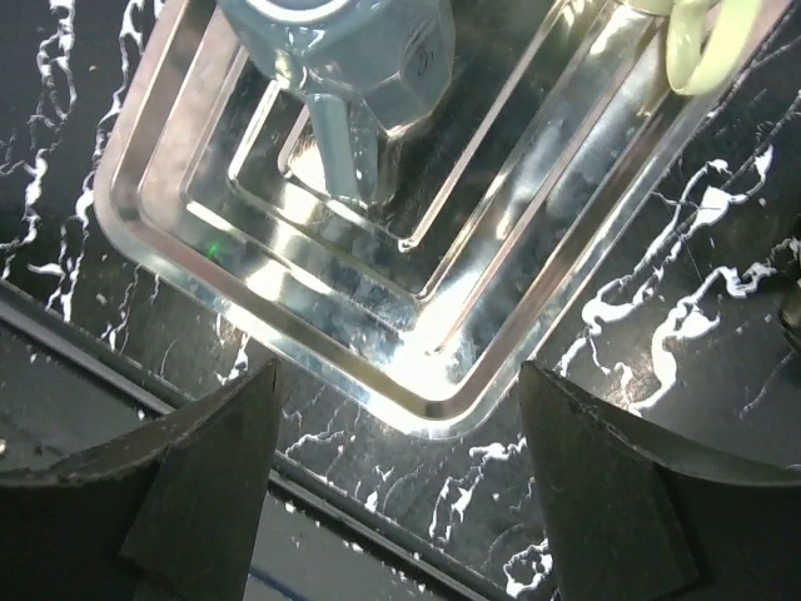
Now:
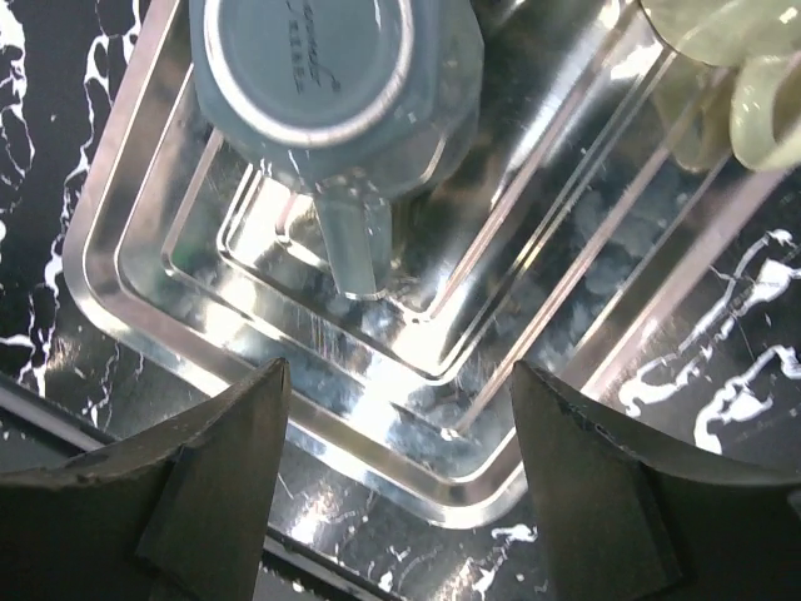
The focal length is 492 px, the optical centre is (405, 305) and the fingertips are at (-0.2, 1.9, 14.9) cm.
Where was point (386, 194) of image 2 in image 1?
[366, 94]
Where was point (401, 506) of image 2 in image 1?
[385, 423]
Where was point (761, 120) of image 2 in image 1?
[692, 51]
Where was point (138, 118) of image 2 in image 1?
[165, 63]
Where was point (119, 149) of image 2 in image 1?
[148, 88]
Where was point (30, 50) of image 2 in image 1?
[78, 10]
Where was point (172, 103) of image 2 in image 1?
[194, 51]
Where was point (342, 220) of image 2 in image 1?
[328, 110]
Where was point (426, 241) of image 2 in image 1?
[409, 172]
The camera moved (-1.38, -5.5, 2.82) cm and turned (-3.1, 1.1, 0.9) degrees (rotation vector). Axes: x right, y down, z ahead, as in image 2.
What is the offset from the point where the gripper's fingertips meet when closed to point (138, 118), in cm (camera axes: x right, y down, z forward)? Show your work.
In image 1: (165, 63)
Lens distortion: small
Corrected for the turn = (165, 63) rotated by (3.1, -1.1, -0.9) degrees = (142, 30)
Parallax in y = 30 - 118 = -88 px
Pixels from centre = 30 - 305 = -275 px
Depth = (focal length * move down - pixels from centre * move ahead) / parallax = (492 * (-5.5) - (-275) * 2.82) / (-88) = (-2706 - (-775.5)) / (-88) = -1930.5 / (-88) = 21.9 cm
Right of the camera ~ -12.1 cm
Down from the camera ~ -8.5 cm
From the fingertips = (right, down, depth) - fingertips = (-12.1, -8.5, 21.9) - (-0.2, 1.9, 14.9) = (-11.9, -10.4, 7.0) cm
Is that point where the fingertips would close? no
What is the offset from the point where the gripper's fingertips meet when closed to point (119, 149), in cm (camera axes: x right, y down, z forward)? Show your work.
In image 1: (148, 88)
Lens distortion: small
Corrected for the turn = (148, 88) rotated by (3.1, -1.1, -0.9) degrees = (125, 57)
Parallax in y = 57 - 149 = -92 px
Pixels from centre = 57 - 305 = -248 px
Depth = (focal length * move down - pixels from centre * move ahead) / parallax = (492 * (-5.5) - (-248) * 2.82) / (-92) = (-2706 - (-699.36)) / (-92) = -2006.64 / (-92) = 21.8 cm
Right of the camera ~ -12.9 cm
Down from the camera ~ -7.0 cm
From the fingertips = (right, down, depth) - fingertips = (-12.9, -7.0, 21.8) - (-0.2, 1.9, 14.9) = (-12.7, -8.9, 6.9) cm
Is that point where the fingertips would close? no
